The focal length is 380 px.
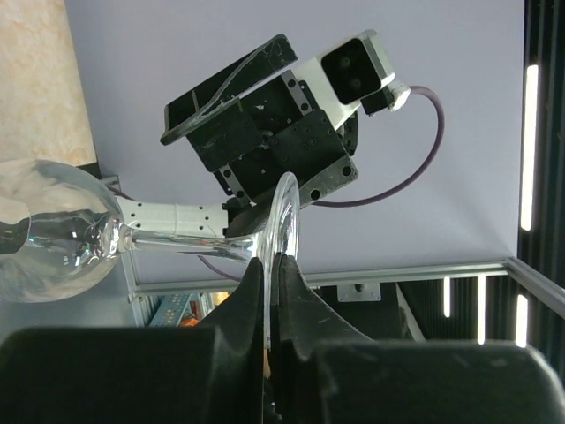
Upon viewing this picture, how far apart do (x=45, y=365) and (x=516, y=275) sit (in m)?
0.976

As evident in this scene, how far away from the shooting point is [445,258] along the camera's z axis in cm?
90.9

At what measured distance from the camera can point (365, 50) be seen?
0.893ft

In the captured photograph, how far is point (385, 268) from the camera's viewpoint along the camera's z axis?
927 millimetres

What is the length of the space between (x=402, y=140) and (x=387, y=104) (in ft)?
1.954

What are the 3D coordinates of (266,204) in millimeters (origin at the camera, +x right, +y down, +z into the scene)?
(-12, -5, 273)

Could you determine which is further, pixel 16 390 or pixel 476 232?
pixel 476 232

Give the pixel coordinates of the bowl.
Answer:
[9, 230]

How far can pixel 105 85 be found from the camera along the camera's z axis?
876 mm

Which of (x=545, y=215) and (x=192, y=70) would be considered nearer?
(x=192, y=70)

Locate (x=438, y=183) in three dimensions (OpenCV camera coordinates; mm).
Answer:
(352, -65, 868)

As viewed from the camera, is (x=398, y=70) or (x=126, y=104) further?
(x=126, y=104)

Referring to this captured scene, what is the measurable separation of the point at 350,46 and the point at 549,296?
2.287 ft

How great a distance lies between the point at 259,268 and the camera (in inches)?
4.88

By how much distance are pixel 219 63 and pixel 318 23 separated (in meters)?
0.231

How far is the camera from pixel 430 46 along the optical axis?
0.797 m

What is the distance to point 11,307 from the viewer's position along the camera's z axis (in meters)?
0.575

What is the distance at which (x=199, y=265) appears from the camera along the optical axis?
963 mm
